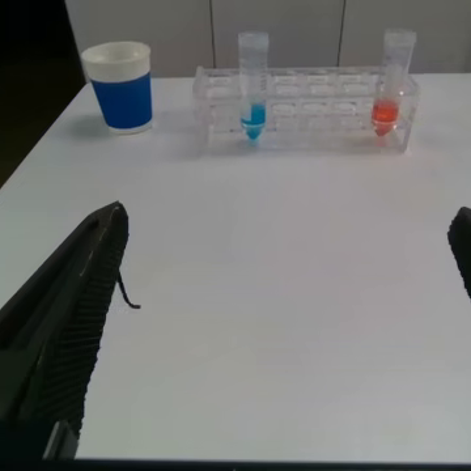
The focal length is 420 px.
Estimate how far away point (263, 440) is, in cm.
24.2
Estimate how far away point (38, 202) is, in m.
0.42
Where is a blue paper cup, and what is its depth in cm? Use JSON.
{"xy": [115, 60], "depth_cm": 50.6}
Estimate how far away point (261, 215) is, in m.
0.40
